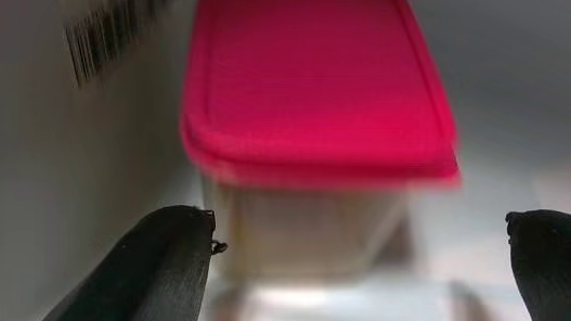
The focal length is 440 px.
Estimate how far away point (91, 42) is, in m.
0.114
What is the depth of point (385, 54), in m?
0.114
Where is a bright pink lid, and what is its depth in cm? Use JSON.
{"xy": [312, 88], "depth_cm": 9.9}
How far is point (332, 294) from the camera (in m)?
0.136
